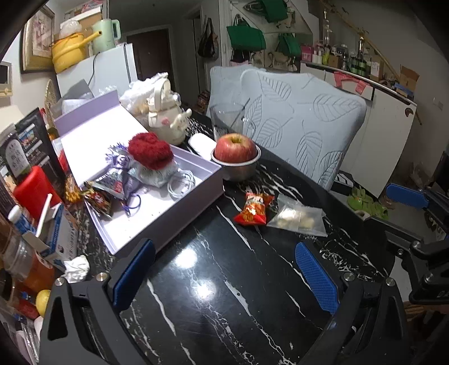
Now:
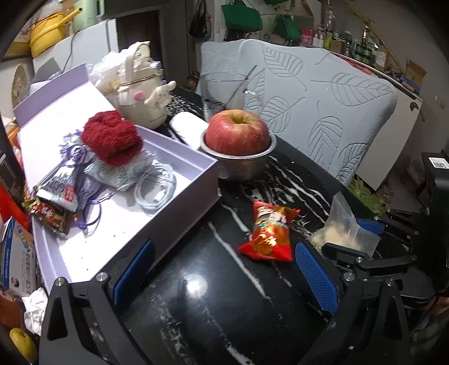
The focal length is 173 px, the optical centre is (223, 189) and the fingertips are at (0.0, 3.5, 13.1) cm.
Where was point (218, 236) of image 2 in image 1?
[222, 214]
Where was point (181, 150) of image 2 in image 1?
[197, 160]
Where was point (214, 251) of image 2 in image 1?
[219, 222]
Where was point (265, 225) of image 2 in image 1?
[249, 203]
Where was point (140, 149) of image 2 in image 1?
[171, 160]
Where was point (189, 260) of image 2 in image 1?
[202, 228]
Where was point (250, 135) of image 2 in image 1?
[241, 150]
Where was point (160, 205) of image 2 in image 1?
[184, 195]
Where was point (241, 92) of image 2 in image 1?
[240, 119]
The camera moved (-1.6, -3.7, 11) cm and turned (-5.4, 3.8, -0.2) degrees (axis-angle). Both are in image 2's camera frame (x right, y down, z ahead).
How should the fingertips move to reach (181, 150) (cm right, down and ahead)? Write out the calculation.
In image 1: (197, 160)
Lens distortion: small
With the camera's turn undone = (197, 160) rotated by (5.4, -3.8, 0.2) degrees = (185, 142)
Parallax in y = 142 − 150 = -8 px, too small to triangulate
Estimated depth ≈ 20.1 cm
Right of the camera ≈ -5.1 cm
Down from the camera ≈ -4.8 cm
From the fingertips = (right, down, depth) − fingertips = (-5.1, -4.8, 20.1) − (0.0, 3.5, 13.1) = (-5.1, -8.3, 7.0) cm
Would the fingertips close on that exact spot? no
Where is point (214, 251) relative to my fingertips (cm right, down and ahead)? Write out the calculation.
In image 1: (219, 222)
Lens distortion: small
With the camera's turn undone = (219, 222) rotated by (5.4, -3.8, 0.2) degrees = (208, 205)
Parallax in y = 205 − 251 = -46 px
Pixels from centre = 205 − 189 = 16 px
Depth = (focal length × move down − pixels from centre × move ahead) / parallax = (173 × (-3.7) − 16 × 11) / (-46) = (-640.1 − 176) / (-46) = -816.1 / (-46) = 17.7 cm
Right of the camera ≈ -0.9 cm
Down from the camera ≈ 6.6 cm
From the fingertips = (right, down, depth) − fingertips = (-0.9, 6.6, 17.7) − (0.0, 3.5, 13.1) = (-0.9, 3.1, 4.6) cm
Would the fingertips close on that exact spot? no
